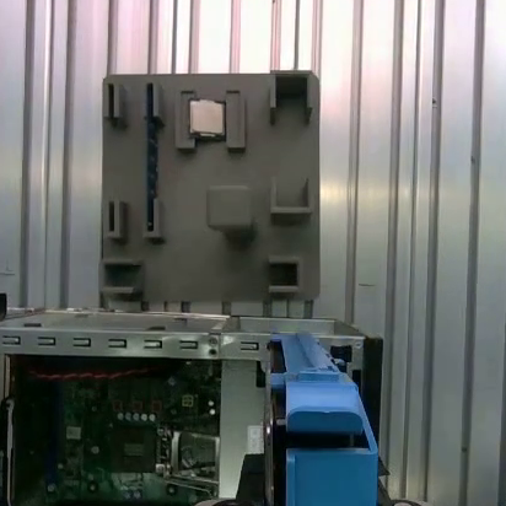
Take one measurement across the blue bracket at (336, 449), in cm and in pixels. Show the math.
Real span ≈ 2.1 cm
Endpoints: (286, 453), (376, 446)
Span in the image = sqrt((376 - 286)^2 + (453 - 446)^2) = 90 px
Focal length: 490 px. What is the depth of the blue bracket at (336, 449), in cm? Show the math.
Depth = focal length * real span / span in the image = 490 * 2.1 / 90 = 11.4 cm
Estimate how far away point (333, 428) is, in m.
0.114
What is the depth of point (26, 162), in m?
0.474
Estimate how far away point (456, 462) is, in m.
0.480
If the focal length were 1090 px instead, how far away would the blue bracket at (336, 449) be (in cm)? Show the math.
Depth = focal length * real span / span in the image = 1090 * 2.1 / 90 = 25.4 cm
